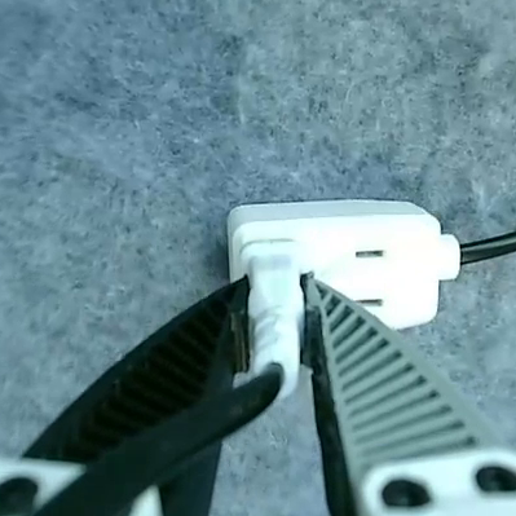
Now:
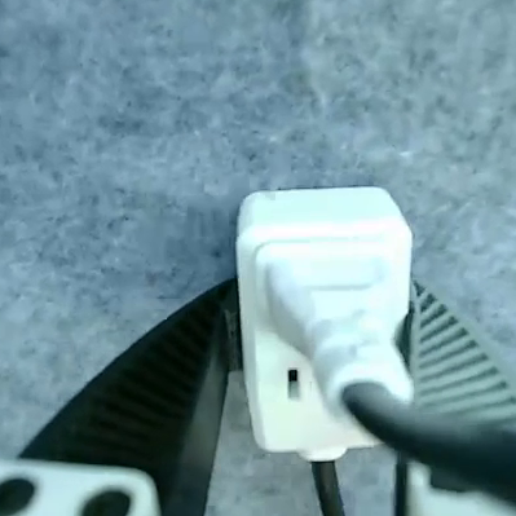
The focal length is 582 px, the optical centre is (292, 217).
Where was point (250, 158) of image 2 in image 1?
[174, 152]
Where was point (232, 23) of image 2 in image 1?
[185, 46]
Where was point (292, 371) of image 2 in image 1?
hidden
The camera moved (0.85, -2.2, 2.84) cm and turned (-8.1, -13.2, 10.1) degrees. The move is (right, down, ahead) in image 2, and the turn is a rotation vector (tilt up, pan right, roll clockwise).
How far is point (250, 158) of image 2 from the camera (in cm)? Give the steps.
Match in image 1: (174, 152)
Lens distortion: small
Without the rotation = (174, 152) rotated by (8.1, 13.2, -10.1) degrees = (291, 79)
Disparity in y = 79 - 158 = -79 px
Pixels from centre = 79 - 217 = -138 px
Depth = (focal length · move down - pixels from centre · move ahead) / disparity = (582 · (-2.2) - (-138) · 2.84) / (-79) = (-1280.4 - (-391.92)) / (-79) = -888.48 / (-79) = 11.2 cm
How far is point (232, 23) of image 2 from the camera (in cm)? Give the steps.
Match in image 1: (185, 46)
Lens distortion: small
Without the rotation = (185, 46) rotated by (8.1, 13.2, -10.1) degrees = (281, -32)
Disparity in y = -32 - 23 = -55 px
Pixels from centre = -32 - 217 = -249 px
Depth = (focal length · move down - pixels from centre · move ahead) / disparity = (582 · (-2.2) - (-249) · 2.84) / (-55) = (-1280.4 - (-707.16)) / (-55) = -573.24 / (-55) = 10.4 cm
